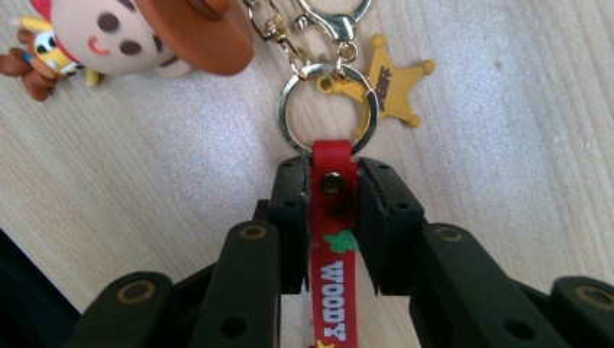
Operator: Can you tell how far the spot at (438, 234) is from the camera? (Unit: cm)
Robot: 7.2 centimeters from the camera.
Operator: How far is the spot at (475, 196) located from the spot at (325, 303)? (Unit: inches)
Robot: 2.5 inches
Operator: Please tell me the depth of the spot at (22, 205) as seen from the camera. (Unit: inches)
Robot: Roughly 4.6 inches from the viewpoint.
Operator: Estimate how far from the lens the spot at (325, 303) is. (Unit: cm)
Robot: The camera is 10.2 centimeters from the spot at (325, 303).
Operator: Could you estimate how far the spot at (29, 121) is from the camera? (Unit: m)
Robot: Around 0.105 meters.
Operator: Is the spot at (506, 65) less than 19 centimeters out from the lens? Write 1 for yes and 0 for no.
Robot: 1
